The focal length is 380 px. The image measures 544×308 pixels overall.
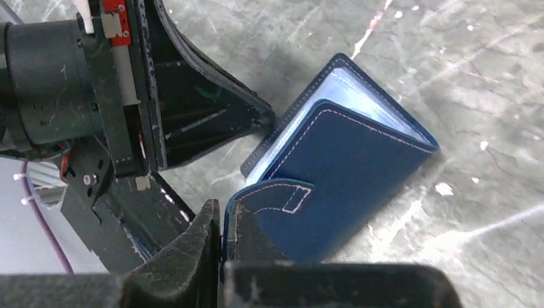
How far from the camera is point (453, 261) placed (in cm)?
20.4

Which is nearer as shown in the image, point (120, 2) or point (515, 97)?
point (120, 2)

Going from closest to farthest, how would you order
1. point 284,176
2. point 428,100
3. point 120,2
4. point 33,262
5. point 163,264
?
point 163,264
point 120,2
point 284,176
point 428,100
point 33,262

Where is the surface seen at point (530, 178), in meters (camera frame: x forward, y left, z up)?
(0.185, -0.122, -0.012)

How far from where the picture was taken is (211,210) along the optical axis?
12.8cm

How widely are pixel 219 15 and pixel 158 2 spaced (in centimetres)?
12.2

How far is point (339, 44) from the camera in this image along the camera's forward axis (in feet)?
0.746

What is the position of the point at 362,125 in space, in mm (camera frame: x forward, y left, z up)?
(172, -40, 12)

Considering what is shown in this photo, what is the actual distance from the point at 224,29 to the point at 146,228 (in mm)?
183

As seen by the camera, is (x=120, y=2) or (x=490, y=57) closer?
(x=120, y=2)

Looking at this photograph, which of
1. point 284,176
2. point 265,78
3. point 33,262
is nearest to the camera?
point 284,176

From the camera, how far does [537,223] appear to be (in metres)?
0.184

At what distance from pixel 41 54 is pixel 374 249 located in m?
0.201

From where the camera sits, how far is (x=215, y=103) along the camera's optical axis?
21.3 cm

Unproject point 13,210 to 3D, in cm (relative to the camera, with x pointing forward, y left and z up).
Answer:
(45.9, 33.6, -7.3)

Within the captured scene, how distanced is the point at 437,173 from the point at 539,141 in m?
0.046

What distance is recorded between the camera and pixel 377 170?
191mm

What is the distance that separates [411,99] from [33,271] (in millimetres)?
476

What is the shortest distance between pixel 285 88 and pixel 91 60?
0.426ft

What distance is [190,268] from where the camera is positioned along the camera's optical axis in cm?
7.8

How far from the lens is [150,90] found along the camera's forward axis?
0.171 metres

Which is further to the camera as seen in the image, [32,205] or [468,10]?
[32,205]

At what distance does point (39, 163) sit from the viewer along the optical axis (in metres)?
0.417
